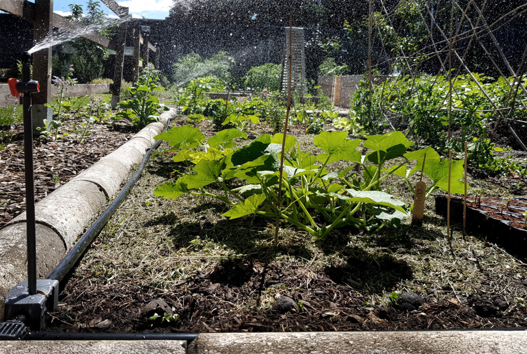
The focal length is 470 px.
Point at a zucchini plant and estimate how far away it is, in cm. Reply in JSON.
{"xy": [303, 176], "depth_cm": 207.7}
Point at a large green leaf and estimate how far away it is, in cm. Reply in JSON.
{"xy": [439, 169], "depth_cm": 201.0}
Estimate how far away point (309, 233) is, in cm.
197.6
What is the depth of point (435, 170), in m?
2.015
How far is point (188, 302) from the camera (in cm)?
149.2
